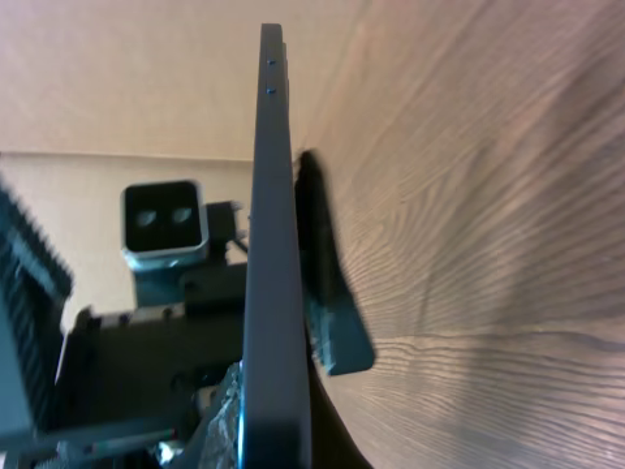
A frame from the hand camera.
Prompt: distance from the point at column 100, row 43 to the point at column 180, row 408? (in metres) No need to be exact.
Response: ~0.55 m

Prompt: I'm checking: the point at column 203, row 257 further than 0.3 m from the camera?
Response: nope

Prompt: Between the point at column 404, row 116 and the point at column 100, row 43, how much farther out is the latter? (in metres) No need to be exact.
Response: ~0.14 m

